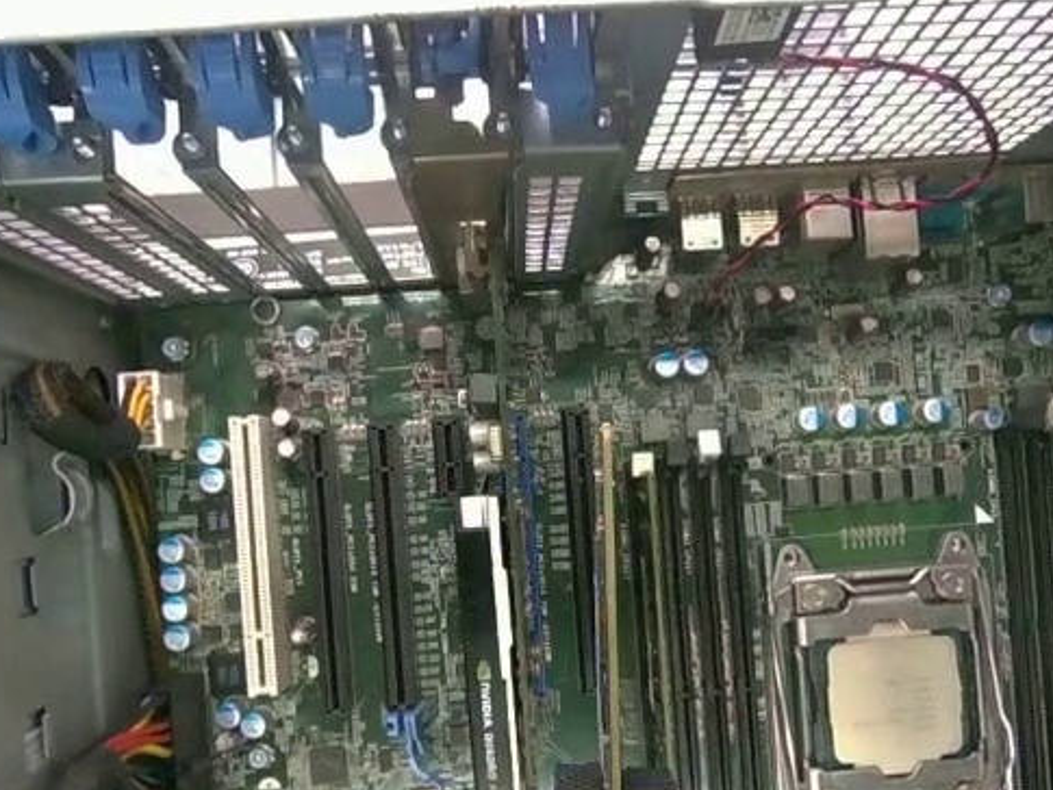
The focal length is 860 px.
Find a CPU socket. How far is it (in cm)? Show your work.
Location: (886, 689)
Opposite edges: (770, 705), (1001, 681)
Size in the image = √((1001 - 770)² + (705 - 681)²) = 232 px
Real size ≈ 7.8 cm
Distance = focal length · real size / size in the image = 860 · 7.8 / 232 = 28.9 cm
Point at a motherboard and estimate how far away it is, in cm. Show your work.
Location: (663, 515)
Opposite edges: (170, 664), (1035, 587)
Size in the image = √((1035 - 170)² + (664 - 587)²) = 868 px
Real size ≈ 28.0 cm
Distance = focal length · real size / size in the image = 860 · 28.0 / 868 = 27.7 cm
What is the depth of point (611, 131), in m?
0.172
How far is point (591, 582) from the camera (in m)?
0.275
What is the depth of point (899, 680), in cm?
27.6
